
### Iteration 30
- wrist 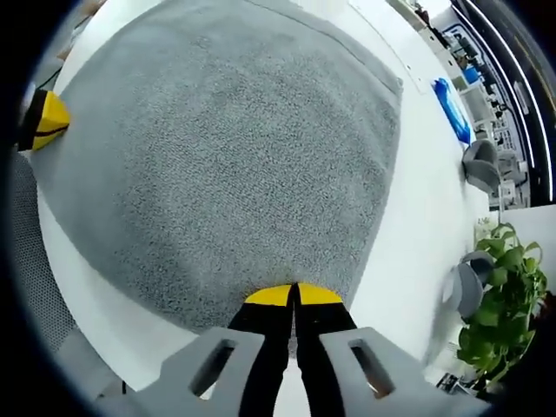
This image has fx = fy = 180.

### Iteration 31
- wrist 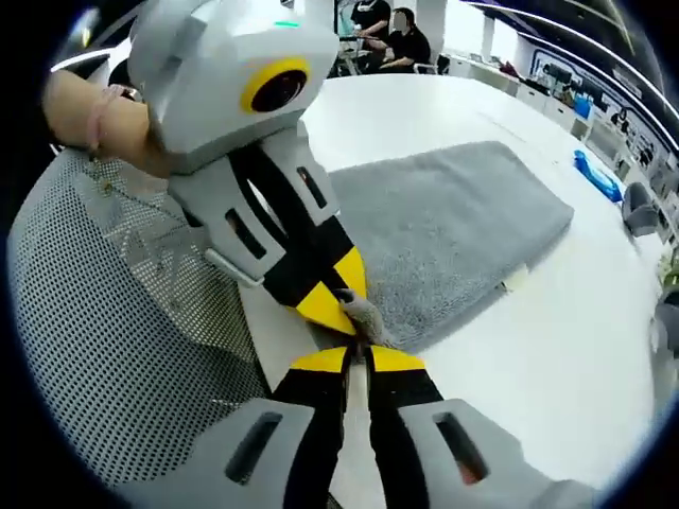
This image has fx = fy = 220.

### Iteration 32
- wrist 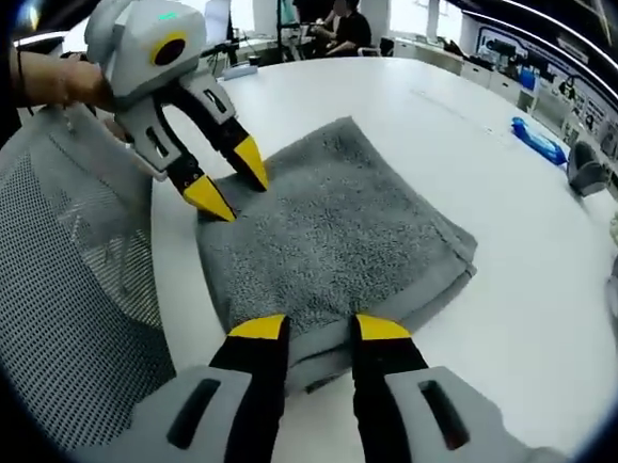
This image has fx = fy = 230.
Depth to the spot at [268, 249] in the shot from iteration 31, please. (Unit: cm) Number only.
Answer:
10.3
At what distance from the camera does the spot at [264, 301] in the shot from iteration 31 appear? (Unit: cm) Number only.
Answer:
16.5
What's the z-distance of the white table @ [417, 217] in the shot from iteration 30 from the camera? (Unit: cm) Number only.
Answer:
17.6
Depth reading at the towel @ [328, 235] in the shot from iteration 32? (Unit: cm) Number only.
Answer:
15.5
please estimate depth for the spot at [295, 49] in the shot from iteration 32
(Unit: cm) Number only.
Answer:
168.2
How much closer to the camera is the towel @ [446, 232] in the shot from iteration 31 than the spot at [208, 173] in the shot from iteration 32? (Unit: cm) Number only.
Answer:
6.7
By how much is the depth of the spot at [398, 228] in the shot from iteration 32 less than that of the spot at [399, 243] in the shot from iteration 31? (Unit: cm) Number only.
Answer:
2.6
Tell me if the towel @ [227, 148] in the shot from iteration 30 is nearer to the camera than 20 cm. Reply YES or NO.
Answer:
YES.
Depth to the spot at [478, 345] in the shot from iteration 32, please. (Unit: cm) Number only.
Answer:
11.5
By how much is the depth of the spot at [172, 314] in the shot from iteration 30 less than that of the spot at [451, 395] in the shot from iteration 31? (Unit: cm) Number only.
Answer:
2.7
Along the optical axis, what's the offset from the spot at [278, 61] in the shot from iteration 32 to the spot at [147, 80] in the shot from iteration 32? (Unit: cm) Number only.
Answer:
-164.5
